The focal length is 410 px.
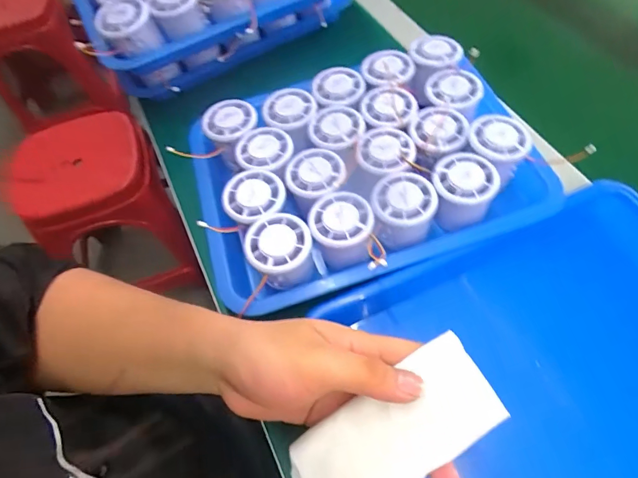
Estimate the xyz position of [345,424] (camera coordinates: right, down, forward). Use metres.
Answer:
(0.018, 0.121, 0.265)

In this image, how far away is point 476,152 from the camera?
0.37 m

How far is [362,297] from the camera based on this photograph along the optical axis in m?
0.35

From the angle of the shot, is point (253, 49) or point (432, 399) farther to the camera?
point (253, 49)

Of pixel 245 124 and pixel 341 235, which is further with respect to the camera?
pixel 245 124

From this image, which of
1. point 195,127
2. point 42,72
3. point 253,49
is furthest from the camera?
point 42,72

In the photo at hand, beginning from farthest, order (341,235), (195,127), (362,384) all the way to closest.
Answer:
(195,127)
(341,235)
(362,384)

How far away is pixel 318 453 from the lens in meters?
0.27

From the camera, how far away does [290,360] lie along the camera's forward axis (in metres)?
0.24

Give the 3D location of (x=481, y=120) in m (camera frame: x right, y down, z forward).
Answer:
(0.154, -0.112, 0.380)

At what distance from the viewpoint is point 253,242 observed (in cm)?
36.0

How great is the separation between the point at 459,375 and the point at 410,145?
0.735 feet

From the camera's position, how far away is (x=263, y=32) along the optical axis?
51.5 cm

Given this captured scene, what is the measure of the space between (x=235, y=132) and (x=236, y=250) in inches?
5.11

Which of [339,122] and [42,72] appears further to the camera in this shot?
[42,72]

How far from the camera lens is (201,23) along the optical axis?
18.34 inches

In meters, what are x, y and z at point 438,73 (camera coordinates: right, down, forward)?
(0.127, -0.175, 0.425)

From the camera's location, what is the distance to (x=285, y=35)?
566 mm

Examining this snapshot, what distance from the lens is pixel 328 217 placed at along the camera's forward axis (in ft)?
1.17

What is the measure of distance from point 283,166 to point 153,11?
24.2 centimetres

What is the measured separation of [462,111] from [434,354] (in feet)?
0.86

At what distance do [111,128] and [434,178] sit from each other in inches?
23.31

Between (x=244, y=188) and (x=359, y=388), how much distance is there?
220mm
